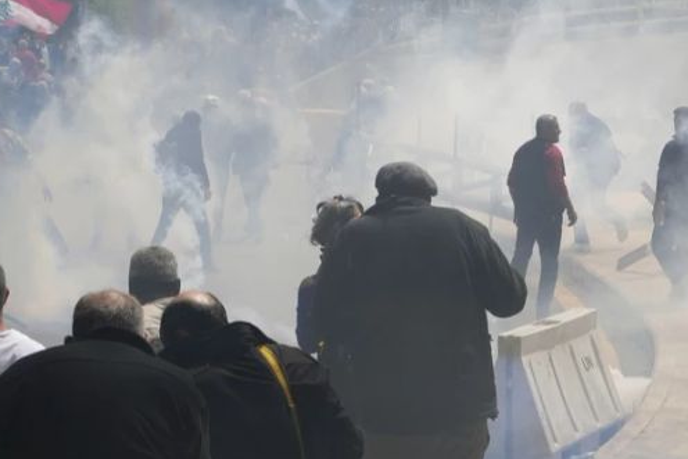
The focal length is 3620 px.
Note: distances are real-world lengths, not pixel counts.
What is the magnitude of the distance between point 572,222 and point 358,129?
1913cm

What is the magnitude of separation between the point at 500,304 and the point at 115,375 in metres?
4.07

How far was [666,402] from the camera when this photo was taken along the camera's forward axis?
20.6 meters

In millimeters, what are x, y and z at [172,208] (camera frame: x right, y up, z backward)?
(-1635, 199, -34524)

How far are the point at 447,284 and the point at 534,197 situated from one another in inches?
607

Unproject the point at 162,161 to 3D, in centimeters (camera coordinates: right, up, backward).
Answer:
(-174, 65, -3481)

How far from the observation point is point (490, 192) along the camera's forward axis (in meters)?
45.5

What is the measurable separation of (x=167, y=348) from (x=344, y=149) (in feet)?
122

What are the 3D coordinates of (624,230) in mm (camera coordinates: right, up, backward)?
(2995, -15, -38641)

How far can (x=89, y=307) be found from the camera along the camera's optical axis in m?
8.24

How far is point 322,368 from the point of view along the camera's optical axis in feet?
30.5

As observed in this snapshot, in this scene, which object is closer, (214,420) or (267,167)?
(214,420)

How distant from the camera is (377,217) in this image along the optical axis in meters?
11.9

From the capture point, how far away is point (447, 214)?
11800mm

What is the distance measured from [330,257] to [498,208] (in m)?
30.2

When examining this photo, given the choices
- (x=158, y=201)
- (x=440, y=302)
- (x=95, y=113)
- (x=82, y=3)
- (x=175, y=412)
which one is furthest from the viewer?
(x=82, y=3)

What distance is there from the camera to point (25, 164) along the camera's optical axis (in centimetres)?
3459

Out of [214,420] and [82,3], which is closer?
[214,420]

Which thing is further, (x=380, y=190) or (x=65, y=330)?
(x=65, y=330)

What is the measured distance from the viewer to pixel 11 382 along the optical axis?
7835 mm

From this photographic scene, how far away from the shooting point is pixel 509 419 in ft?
59.8

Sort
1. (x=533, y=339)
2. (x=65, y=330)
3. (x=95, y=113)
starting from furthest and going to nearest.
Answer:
1. (x=95, y=113)
2. (x=65, y=330)
3. (x=533, y=339)

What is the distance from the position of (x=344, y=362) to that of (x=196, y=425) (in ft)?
13.3
